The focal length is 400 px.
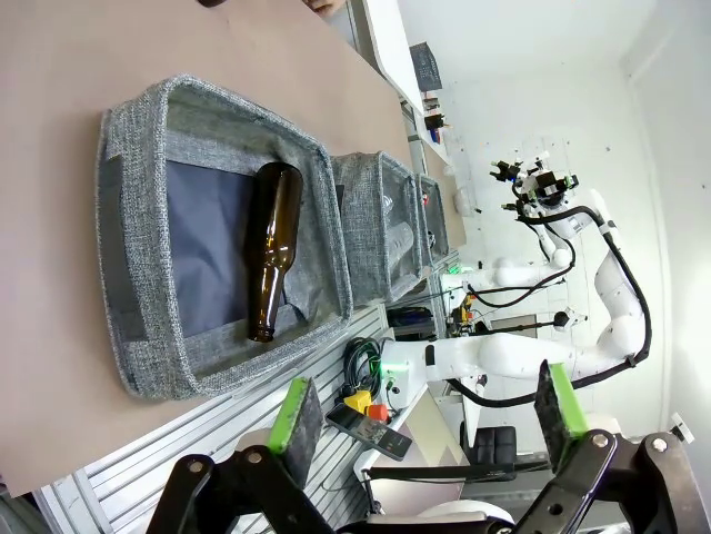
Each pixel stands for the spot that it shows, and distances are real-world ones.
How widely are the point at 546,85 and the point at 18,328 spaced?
3.81m

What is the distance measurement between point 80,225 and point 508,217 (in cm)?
348.3

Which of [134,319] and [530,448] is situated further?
[530,448]

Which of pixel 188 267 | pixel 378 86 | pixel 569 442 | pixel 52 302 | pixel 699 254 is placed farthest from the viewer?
pixel 699 254

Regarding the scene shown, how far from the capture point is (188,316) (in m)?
0.33

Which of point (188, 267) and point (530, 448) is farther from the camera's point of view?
point (530, 448)

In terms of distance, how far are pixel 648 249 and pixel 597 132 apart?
43.56 inches

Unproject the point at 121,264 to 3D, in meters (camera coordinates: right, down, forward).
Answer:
(-0.161, -0.006, 0.245)

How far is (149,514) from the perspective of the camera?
375 mm

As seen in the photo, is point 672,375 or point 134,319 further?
point 672,375

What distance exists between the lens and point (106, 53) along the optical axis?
262 millimetres

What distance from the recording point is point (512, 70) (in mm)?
3123

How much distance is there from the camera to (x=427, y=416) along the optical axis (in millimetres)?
1236

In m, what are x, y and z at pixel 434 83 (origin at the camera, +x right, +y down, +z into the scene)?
(0.451, -1.072, 2.085)

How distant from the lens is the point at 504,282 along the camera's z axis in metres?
2.13

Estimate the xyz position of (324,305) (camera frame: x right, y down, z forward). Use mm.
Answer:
(-38, 40, 497)

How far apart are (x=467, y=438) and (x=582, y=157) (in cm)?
249.3

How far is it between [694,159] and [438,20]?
2.09 m

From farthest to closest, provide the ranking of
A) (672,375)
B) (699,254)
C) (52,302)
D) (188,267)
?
(672,375)
(699,254)
(188,267)
(52,302)

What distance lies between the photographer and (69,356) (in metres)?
0.22

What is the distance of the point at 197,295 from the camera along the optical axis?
341mm

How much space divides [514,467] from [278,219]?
0.59 m

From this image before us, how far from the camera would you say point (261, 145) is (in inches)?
17.15
